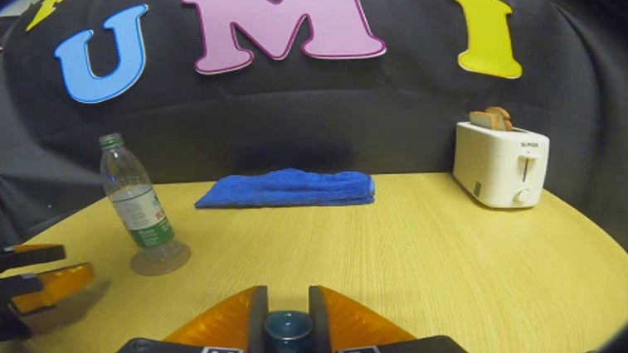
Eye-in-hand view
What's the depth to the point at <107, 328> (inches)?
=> 7.3
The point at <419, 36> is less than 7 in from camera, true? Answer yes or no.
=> no
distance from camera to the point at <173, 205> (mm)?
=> 550
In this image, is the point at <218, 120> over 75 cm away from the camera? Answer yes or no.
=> no
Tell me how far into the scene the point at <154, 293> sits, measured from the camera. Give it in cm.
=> 26.3
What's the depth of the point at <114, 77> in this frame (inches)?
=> 19.4
